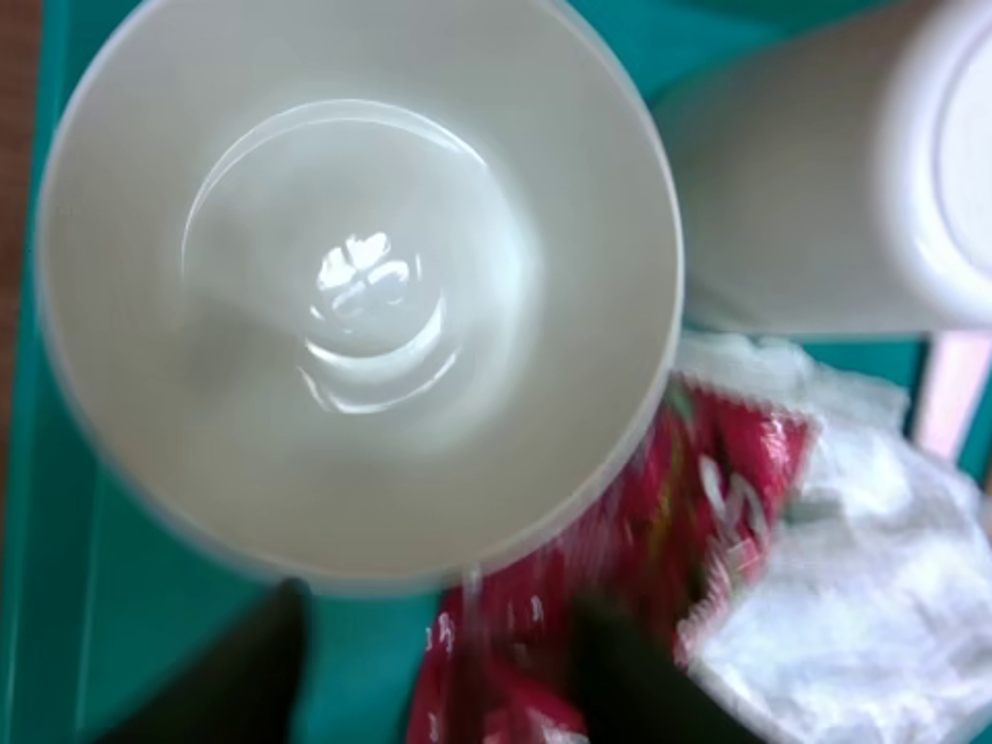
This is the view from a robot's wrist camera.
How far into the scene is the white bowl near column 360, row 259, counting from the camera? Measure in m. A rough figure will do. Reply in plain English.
Close to 0.15 m.
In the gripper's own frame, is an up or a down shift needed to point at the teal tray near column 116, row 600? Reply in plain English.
In gripper coordinates, pointing straight at the teal tray near column 116, row 600 requires the gripper to move down.
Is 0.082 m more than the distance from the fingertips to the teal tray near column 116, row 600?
No
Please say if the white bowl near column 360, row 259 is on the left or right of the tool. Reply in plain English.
Left!
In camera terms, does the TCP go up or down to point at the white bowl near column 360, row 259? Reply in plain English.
It has to go up to point at the white bowl near column 360, row 259.
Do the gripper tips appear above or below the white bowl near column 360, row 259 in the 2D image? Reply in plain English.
The gripper tips appear below the white bowl near column 360, row 259 in the 2D image.
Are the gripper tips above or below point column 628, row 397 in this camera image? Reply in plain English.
In the camera image, the gripper tips are below point column 628, row 397.
